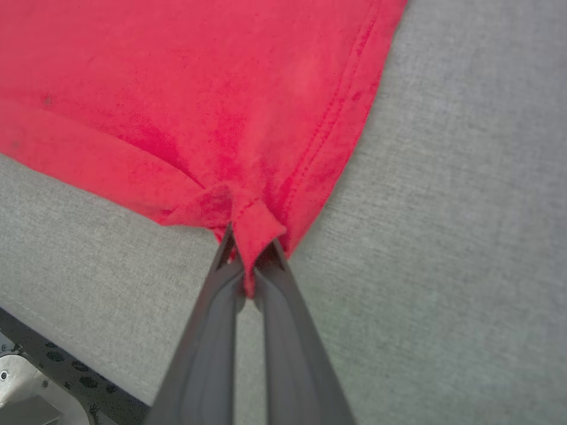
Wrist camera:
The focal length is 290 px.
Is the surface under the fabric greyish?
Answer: Yes, it is greyish.
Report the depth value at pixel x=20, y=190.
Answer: The depth is 15.4 cm.
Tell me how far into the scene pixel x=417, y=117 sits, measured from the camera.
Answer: I'd estimate 13.6 cm.
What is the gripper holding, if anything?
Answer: It is pinching a bunched-up corner of red fabric between its two jaws.
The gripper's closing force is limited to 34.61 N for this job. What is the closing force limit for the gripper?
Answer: 34.61 N
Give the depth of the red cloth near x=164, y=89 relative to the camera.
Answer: 14.4 cm, roughly.
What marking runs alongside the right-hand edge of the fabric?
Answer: A line of stitching runs alongside that edge, like a hem.
